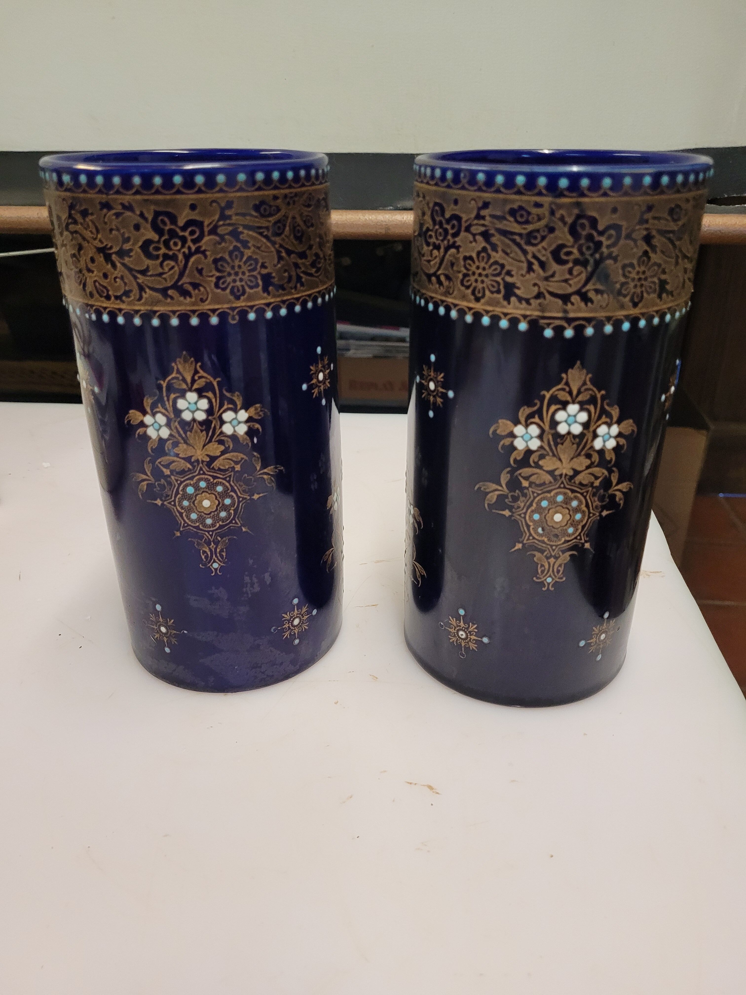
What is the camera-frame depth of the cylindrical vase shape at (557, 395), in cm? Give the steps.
Opposite edges: (561, 149), (547, 705)
True span across the view ≈ 32.8 cm
Apparent span = √((561 − 547)² + (705 − 149)²) = 556 px
Focal length ≈ 750 px
Distance = focal length × true span / apparent span = 750 × 32.8 / 556 = 44.2 cm
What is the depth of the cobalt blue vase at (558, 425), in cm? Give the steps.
Opposite edges: (565, 149), (544, 704)
True span across the view ≈ 32.8 cm
Apparent span = √((565 − 544)² + (704 − 149)²) = 555 px
Distance = focal length × true span / apparent span = 750 × 32.8 / 555 = 44.3 cm
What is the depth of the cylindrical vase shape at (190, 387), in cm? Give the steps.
Opposite edges: (184, 149), (218, 690)
True span across the view ≈ 33.0 cm
Apparent span = √((218 − 184)² + (690 − 149)²) = 542 px
Distance = focal length × true span / apparent span = 750 × 33.0 / 542 = 45.7 cm
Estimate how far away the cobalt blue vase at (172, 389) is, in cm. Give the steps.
Opposite edges: (181, 151), (214, 692)
True span across the view ≈ 33.0 cm
Apparent span = √((214 − 181)² + (692 − 151)²) = 542 px
Distance = focal length × true span / apparent span = 750 × 33.0 / 542 = 45.7 cm
